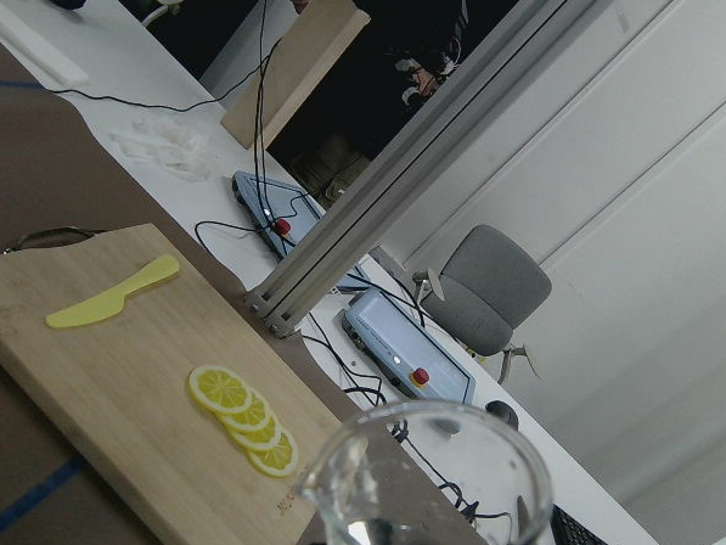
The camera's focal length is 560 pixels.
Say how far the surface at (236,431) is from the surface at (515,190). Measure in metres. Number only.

2.12

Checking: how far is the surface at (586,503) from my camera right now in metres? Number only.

1.21

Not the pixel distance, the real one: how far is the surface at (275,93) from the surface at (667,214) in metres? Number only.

1.76

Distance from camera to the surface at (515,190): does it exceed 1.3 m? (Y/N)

Y

